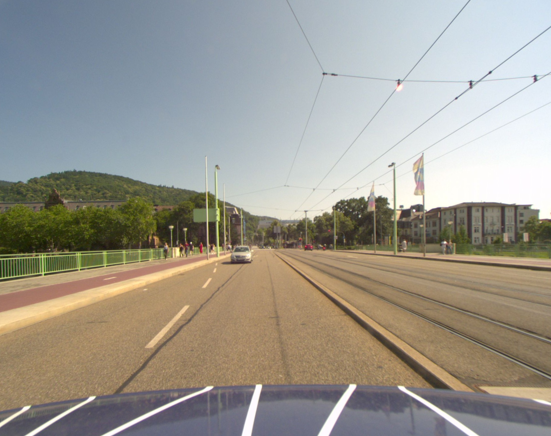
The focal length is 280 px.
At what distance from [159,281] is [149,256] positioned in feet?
42.9

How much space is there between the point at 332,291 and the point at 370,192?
33.3 metres

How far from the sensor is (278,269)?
17555 mm

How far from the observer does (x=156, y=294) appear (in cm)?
930

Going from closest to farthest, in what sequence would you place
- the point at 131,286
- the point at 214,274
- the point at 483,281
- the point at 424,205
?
the point at 131,286 → the point at 483,281 → the point at 214,274 → the point at 424,205

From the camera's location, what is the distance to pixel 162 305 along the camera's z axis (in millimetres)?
7575

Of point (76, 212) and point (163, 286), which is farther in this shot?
point (76, 212)

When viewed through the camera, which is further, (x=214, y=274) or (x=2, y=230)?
(x=2, y=230)

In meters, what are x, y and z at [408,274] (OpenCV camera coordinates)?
(6.23, 2.71, 13.35)

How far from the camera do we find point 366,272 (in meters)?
14.2

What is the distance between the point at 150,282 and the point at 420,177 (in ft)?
84.2

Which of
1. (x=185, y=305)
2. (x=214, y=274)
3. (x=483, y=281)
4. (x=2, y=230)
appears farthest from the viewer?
(x=2, y=230)

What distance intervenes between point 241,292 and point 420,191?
24005 mm

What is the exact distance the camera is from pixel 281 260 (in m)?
25.5

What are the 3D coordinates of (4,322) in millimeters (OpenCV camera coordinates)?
(-5645, 2154, 5244)

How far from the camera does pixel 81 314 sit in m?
6.60

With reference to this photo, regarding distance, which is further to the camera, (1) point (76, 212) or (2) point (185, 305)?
(1) point (76, 212)

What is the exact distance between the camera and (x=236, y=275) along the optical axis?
1455 centimetres

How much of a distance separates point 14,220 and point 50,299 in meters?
82.0

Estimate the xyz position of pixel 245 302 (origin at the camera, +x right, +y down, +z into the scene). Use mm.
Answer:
(-897, 2444, 7734)

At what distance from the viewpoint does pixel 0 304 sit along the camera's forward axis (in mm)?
6859

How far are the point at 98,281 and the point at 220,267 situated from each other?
999cm

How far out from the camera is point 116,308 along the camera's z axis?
7276 millimetres
